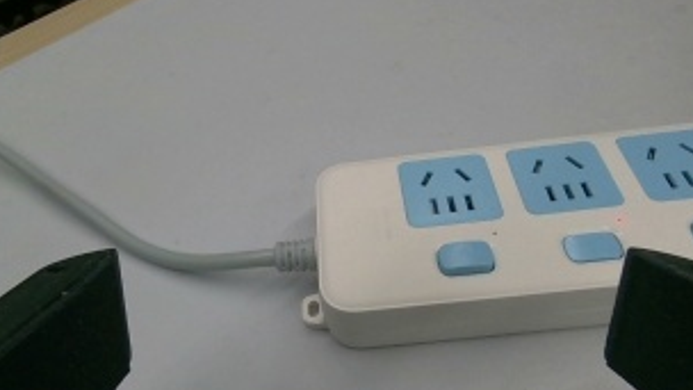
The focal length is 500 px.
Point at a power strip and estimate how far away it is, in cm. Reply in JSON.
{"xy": [477, 238], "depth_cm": 17.2}
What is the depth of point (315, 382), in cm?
17.9
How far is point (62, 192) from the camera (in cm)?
24.6
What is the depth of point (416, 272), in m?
0.168
